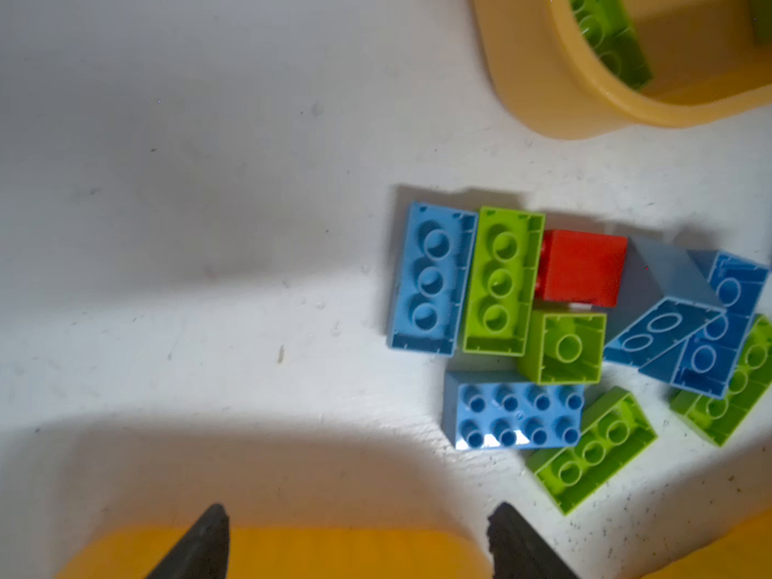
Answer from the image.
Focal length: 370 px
If a laser pointer's dot moved from the blue brick @ [667, 297] to the blue lego @ [441, 229] on a screen displaying this picture, would it travel right or left? left
To get the blue brick @ [667, 297] out of the picture by the longest sideways route, do I slide it right or left? left
If your gaze crosses the photo side to side and lands on the long green brick @ [711, 416] earlier than the blue lego @ [441, 229], which edge is it heading toward, left or right? left
